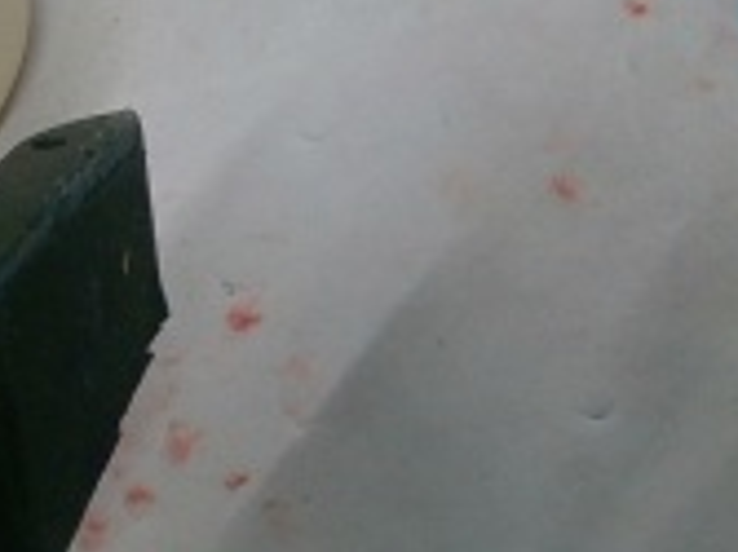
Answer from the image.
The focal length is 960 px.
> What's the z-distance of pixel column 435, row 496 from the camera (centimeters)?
11
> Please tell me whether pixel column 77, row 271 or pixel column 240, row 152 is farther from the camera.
pixel column 240, row 152
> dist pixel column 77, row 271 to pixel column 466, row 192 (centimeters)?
6
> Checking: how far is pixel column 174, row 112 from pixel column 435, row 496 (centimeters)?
7
